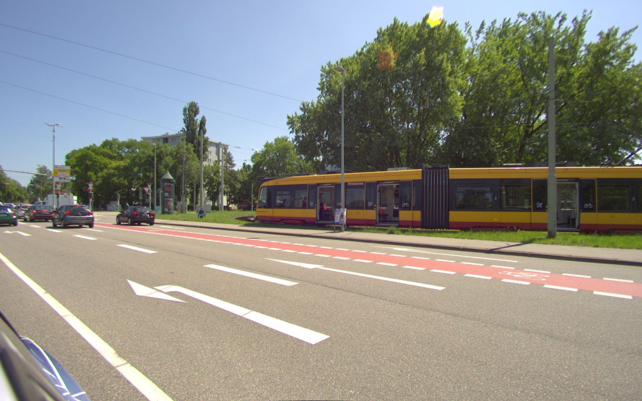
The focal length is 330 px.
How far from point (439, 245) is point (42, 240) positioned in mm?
16246

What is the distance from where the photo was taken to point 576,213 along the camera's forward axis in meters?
16.0

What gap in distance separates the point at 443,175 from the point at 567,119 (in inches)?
689

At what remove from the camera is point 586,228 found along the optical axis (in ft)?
51.1

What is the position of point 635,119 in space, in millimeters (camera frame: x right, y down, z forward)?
(26090, -6346, 27269)

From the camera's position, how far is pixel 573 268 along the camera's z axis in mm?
8210

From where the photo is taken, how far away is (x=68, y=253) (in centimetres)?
1024

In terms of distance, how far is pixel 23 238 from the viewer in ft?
48.8

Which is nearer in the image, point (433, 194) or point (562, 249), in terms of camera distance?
point (562, 249)

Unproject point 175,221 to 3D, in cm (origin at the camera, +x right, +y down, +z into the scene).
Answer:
(-1318, 205, 3128)

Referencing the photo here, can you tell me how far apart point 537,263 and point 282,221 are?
16094 mm

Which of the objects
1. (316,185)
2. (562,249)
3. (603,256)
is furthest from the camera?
(316,185)

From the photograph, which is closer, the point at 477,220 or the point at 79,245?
the point at 79,245

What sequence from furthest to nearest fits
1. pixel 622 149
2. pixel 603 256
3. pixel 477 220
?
1. pixel 622 149
2. pixel 477 220
3. pixel 603 256

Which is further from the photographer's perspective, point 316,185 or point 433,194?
point 316,185

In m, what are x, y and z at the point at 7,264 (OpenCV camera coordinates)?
(-7.77, 1.59, 8.40)

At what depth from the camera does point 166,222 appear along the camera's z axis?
31418 millimetres

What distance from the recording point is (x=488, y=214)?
16337 millimetres

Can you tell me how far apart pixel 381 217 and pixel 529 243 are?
949 cm

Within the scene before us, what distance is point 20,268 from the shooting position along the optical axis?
25.8ft

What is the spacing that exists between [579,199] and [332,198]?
531 inches

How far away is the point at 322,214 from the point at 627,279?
55.5ft

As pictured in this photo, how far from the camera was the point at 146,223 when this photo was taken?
2436cm
